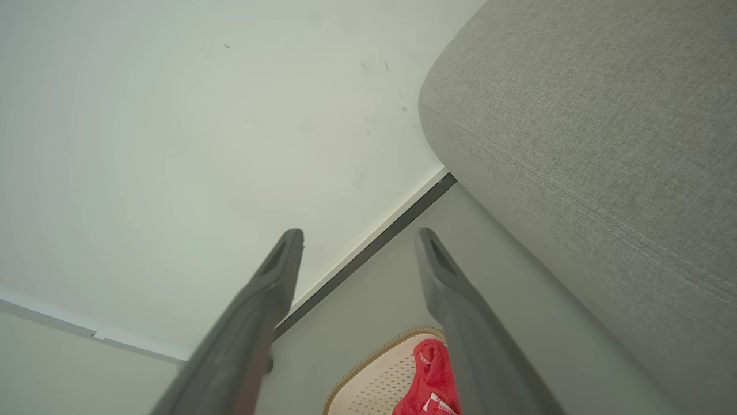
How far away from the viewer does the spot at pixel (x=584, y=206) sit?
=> 19 cm
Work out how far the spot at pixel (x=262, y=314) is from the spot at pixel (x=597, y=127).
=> 23 cm
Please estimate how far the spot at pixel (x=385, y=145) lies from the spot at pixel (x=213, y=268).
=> 58 cm
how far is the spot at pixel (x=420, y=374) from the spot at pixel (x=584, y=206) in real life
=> 39 cm
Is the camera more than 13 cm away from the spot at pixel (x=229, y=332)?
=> No
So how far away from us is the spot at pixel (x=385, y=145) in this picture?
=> 65 cm
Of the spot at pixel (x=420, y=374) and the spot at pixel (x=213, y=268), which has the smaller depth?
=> The spot at pixel (x=420, y=374)
